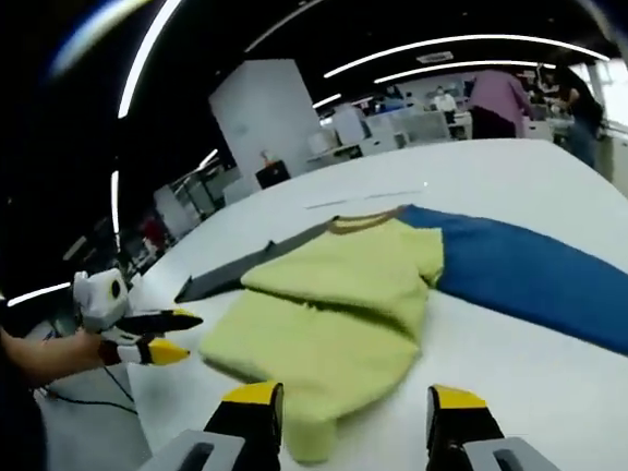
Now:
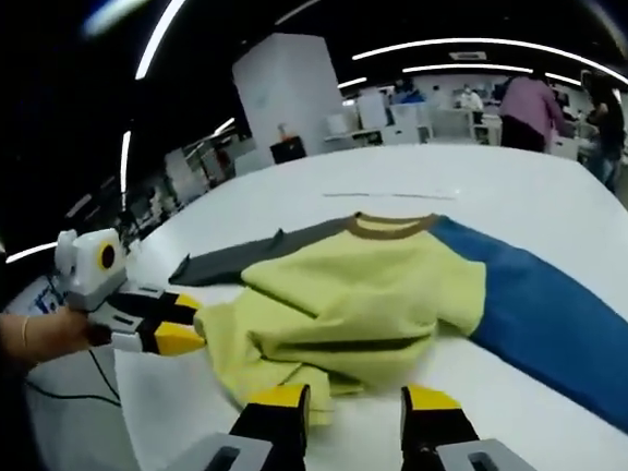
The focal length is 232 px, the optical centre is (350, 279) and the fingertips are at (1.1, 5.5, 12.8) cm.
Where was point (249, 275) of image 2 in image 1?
[247, 279]
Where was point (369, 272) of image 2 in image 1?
[350, 258]
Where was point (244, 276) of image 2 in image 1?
[243, 280]
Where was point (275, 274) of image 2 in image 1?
[269, 275]
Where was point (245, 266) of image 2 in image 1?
[243, 273]
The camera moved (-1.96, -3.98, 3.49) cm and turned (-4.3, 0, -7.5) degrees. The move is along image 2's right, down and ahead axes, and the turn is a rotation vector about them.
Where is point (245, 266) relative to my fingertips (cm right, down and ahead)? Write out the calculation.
In image 1: (243, 273)
Lens distortion: small
Corrected for the turn = (243, 273) rotated by (4.3, 0, 7.5) degrees = (245, 242)
Disparity in y = 242 - 266 = -24 px
Pixels from centre = 242 - 279 = -37 px
Depth = (focal length × move down - pixels from centre × move ahead) / disparity = (232 × (-3.98) - (-37) × 3.49) / (-24) = (-923.36 - (-129.13)) / (-24) = -794.23 / (-24) = 33.1 cm
Right of the camera ≈ -16.0 cm
Down from the camera ≈ -2.0 cm
Offset = (right, down, depth) - fingertips = (-16.0, -2.0, 33.1) - (1.1, 5.5, 12.8) = (-17.1, -7.5, 20.3) cm
Between the fingers? no
